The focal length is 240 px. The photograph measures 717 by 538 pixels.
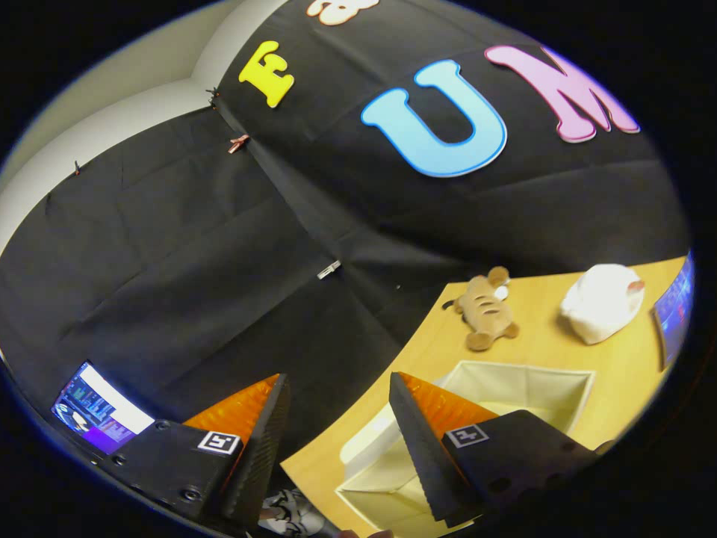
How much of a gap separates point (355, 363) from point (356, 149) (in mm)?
854

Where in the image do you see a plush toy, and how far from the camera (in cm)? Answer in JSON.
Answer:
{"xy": [485, 307], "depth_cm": 47.4}

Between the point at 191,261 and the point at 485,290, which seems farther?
the point at 191,261

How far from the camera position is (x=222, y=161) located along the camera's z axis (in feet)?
2.72

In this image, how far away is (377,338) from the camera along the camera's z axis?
0.95 metres

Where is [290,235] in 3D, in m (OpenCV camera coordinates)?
(-0.256, -0.151, 0.901)

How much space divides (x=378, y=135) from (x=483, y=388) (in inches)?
27.43

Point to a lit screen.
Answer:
(97,411)

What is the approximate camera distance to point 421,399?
104 mm

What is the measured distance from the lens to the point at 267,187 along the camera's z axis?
2.960 feet

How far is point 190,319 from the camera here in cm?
64.1

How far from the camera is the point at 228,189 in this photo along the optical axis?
2.688 ft

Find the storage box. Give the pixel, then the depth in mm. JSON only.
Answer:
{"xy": [519, 385], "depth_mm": 218}

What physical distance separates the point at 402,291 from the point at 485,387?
688mm

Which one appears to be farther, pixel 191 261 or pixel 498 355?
pixel 191 261

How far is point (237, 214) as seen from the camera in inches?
32.08

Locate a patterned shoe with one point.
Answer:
(291, 514)

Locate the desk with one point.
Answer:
[609, 373]

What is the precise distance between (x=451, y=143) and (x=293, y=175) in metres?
0.62

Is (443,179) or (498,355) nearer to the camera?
(498,355)

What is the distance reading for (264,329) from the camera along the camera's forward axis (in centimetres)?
76.3

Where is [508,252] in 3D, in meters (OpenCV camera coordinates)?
(0.424, -0.058, 0.596)
